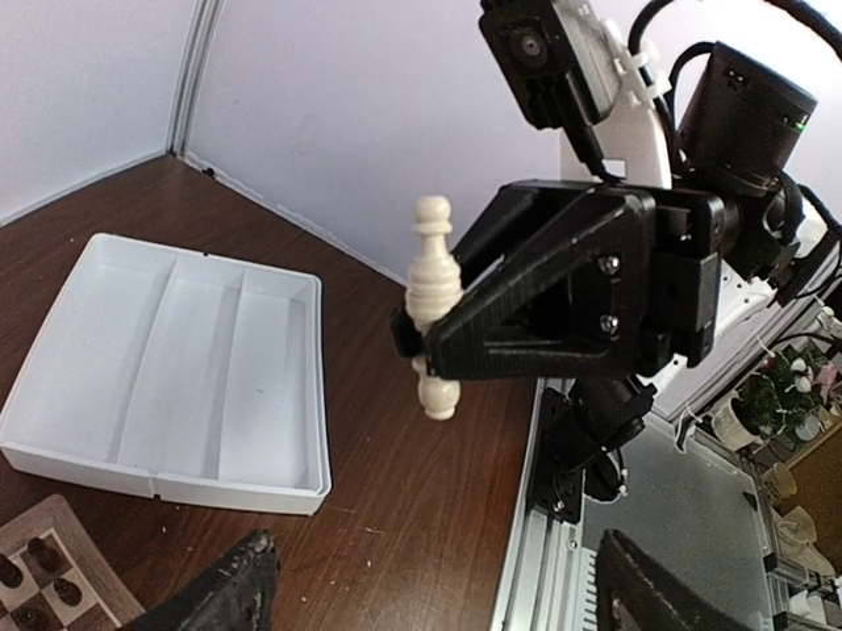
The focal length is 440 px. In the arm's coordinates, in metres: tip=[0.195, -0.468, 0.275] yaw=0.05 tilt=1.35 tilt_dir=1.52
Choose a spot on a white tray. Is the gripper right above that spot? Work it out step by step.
White tray: at (167, 381)
Spot straight below the gripper: below the image
Error right in the image ≈ -0.163 m
Error up in the image ≈ 0.208 m
Image right, in the arm's axes = (cos(yaw), sin(yaw)) = (cos(0.05), sin(0.05)) = (0.999, 0.050)
Image up, in the arm's axes = (-sin(yaw), cos(yaw)) = (-0.050, 0.999)
Move = error right × image right + error up × image up = -0.163 × (0.999, 0.050) + 0.208 × (-0.050, 0.999) = (-0.173, 0.200) m
Goal = tip + move = (0.195, -0.468) + (-0.173, 0.200) = (0.022, -0.268) m
Distance to move = √((-0.173)² + 0.200²) = 0.264 m
Lined up (within 0.02 m)? 0.264 ≥ 0.02, so no
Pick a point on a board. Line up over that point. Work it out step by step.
Board: at (109, 605)
Spot straight below the gripper: below the image
Error right in the image ≈ -0.128 m
Error up in the image ≈ 0.001 m
Image right, in the arm's axes = (cos(yaw), sin(yaw)) = (cos(0.05), sin(0.05)) = (0.999, 0.050)
Image up, in the arm's axes = (-sin(yaw), cos(yaw)) = (-0.050, 0.999)
Move = error right × image right + error up × image up = -0.128 × (0.999, 0.050) + 0.001 × (-0.050, 0.999) = (-0.128, -0.005) m
Goal = tip + move = (0.195, -0.468) + (-0.128, -0.005) = (0.067, -0.473) m
Distance to move = √((-0.128)² + (-0.005)²) = 0.128 m
Lined up already (within 0.02 m)? 0.128 ≥ 0.02, so no
